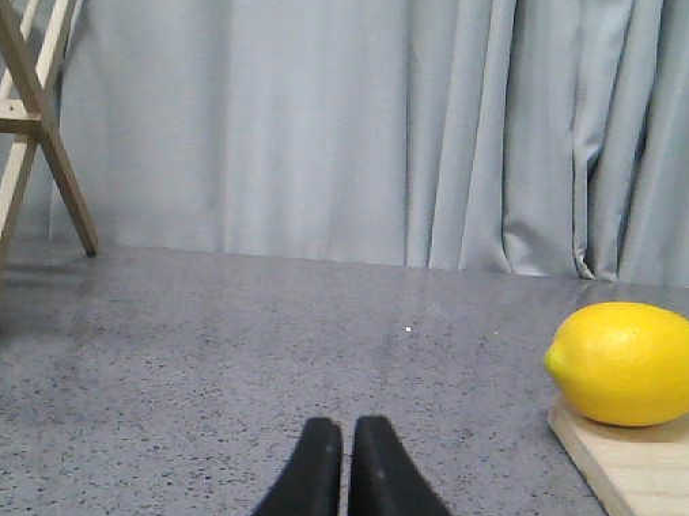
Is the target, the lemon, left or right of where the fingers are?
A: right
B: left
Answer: A
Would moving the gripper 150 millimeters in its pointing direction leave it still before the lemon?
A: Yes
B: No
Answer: A
